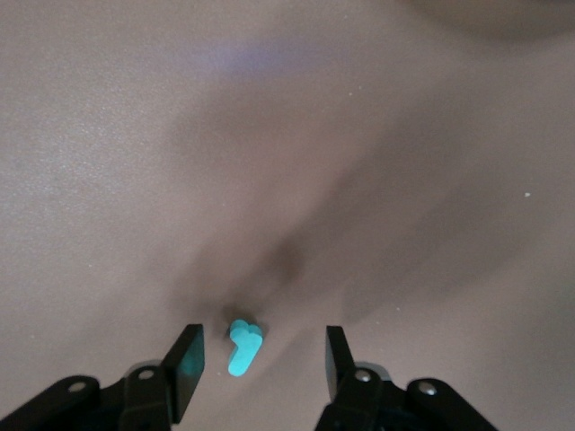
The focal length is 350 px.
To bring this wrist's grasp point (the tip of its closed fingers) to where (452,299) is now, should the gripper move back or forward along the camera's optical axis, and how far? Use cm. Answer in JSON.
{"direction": "forward", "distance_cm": 2.0}

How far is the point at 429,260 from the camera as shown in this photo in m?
0.18

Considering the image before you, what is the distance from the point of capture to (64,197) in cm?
14.8

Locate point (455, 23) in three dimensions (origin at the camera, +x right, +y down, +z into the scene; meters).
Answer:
(0.072, -0.084, 0.149)

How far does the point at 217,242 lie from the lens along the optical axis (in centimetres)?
16.1

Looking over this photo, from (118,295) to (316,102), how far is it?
0.13 metres

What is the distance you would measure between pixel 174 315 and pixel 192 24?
0.13m

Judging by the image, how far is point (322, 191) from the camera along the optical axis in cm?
16.1

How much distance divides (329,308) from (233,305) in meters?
0.05

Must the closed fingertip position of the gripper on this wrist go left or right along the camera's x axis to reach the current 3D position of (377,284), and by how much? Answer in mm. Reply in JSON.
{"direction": "right", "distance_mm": 55}

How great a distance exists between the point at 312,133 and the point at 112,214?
9.5 centimetres

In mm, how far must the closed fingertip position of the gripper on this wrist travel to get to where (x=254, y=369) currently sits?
26

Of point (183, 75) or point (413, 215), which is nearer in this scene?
point (183, 75)

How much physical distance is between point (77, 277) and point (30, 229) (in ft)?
0.09

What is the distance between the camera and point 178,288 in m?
0.16

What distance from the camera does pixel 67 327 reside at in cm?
16.2

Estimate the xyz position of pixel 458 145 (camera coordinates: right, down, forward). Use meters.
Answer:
(0.080, -0.034, 0.163)

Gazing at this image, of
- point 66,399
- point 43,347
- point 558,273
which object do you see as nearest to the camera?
point 66,399

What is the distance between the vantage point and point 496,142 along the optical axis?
0.17m

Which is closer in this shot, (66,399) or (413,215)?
(66,399)

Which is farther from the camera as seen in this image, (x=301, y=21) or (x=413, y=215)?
(x=413, y=215)

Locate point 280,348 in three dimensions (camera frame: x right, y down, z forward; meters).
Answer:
(-0.005, 0.068, 0.179)

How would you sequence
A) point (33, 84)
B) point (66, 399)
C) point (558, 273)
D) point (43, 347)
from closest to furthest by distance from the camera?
point (66, 399)
point (33, 84)
point (43, 347)
point (558, 273)

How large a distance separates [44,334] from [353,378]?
144 millimetres

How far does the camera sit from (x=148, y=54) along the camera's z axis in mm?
138

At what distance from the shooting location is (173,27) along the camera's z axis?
0.14 meters

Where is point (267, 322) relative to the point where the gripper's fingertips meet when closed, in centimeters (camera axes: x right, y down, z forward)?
(0.0, -0.7, 1.0)
